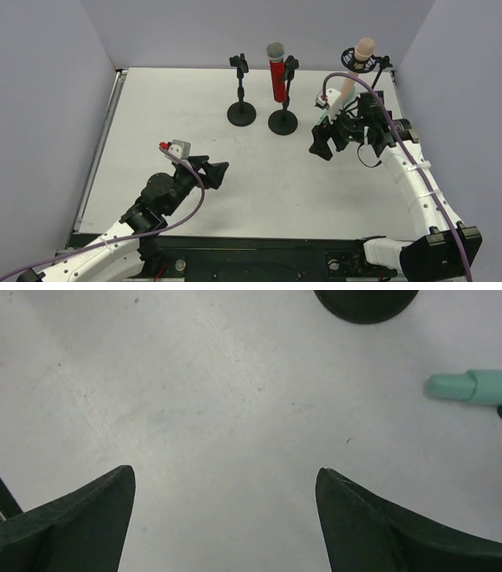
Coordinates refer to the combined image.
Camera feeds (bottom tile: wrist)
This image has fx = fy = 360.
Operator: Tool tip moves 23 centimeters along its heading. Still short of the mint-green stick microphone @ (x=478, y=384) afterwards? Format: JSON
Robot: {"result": false}
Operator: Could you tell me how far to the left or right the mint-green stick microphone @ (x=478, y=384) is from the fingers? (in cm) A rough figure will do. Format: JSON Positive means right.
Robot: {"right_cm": 23}
